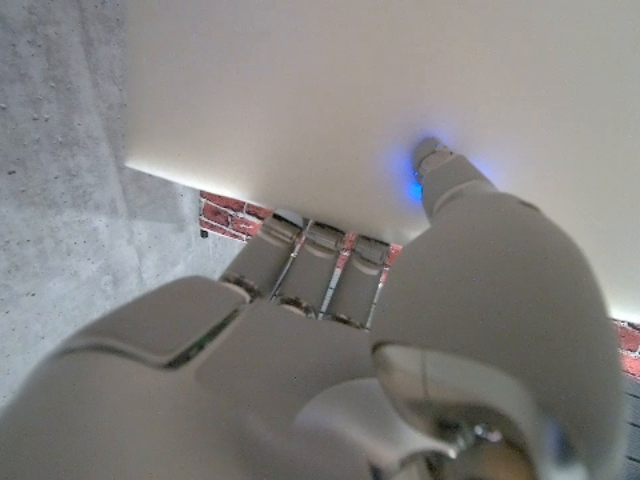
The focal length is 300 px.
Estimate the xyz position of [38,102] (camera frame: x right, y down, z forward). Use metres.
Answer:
(-0.461, -0.211, 0.587)

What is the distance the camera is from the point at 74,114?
0.641m

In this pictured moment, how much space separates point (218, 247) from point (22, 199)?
0.640 metres

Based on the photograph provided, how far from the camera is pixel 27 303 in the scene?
26.01 inches

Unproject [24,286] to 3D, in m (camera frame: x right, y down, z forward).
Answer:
(-0.539, 0.081, 0.648)

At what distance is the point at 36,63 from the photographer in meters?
0.571

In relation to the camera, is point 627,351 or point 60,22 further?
point 627,351

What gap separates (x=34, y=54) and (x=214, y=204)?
0.447 metres

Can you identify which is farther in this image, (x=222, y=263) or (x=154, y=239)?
(x=222, y=263)

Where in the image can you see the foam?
[375,92]

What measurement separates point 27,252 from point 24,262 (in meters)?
0.017

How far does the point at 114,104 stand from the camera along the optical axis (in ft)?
2.316

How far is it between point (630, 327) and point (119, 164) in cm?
132.6

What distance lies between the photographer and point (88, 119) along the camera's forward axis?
0.669 metres

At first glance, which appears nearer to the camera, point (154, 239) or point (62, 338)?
point (62, 338)

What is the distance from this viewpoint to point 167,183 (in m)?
0.903

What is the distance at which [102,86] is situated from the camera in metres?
0.672

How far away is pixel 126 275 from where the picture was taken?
0.861m
